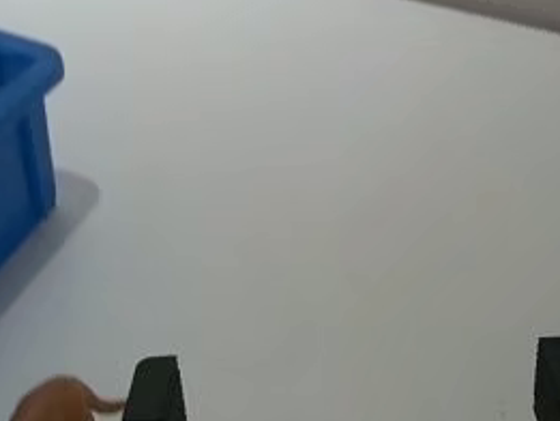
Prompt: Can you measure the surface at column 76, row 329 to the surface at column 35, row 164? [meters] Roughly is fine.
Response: 0.07m

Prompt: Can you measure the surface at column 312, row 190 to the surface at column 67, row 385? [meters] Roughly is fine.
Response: 0.17m

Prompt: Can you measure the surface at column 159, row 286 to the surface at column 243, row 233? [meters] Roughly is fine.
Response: 0.04m

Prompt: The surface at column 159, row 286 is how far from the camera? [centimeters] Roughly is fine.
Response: 33cm

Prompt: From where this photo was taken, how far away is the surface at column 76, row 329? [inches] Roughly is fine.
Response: 12in

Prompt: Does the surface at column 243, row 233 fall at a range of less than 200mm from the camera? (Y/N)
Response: N

